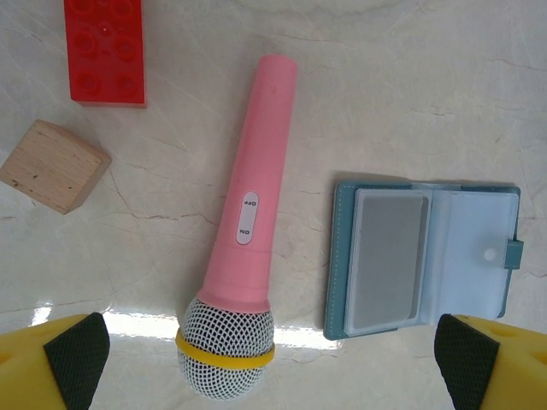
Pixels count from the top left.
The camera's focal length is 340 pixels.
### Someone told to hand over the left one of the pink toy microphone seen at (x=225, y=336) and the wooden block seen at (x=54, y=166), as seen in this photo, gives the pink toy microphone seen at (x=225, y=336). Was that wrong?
yes

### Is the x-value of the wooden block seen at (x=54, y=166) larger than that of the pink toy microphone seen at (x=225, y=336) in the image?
no

